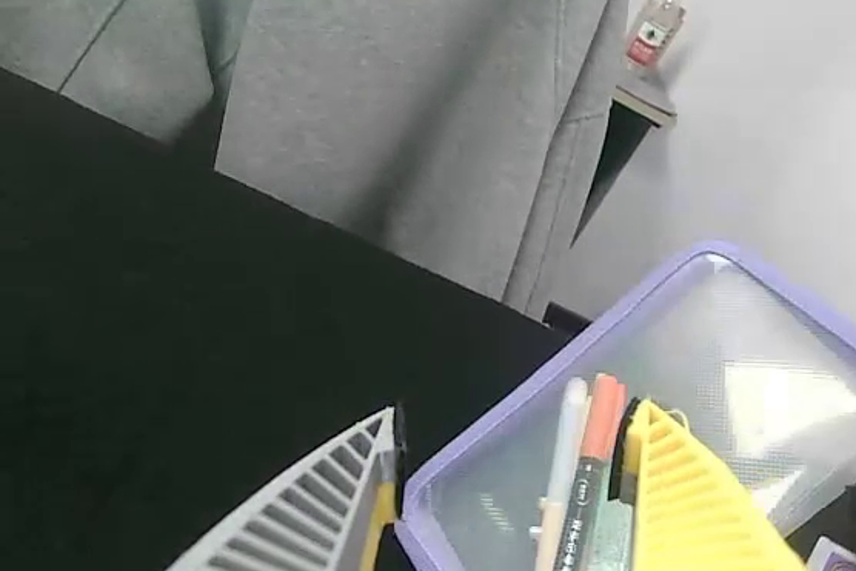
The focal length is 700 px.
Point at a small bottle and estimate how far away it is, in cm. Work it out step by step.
Location: (658, 22)
Opposite edges: (637, 15), (671, 36)
Apparent size = √((671 - 637)² + (36 - 15)²) = 40 px
True size ≈ 9.5 cm
Depth = focal length × true size / apparent size = 700 × 9.5 / 40 = 166.2 cm
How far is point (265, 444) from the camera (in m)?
0.320
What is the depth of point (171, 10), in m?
0.468
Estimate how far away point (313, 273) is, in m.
0.437
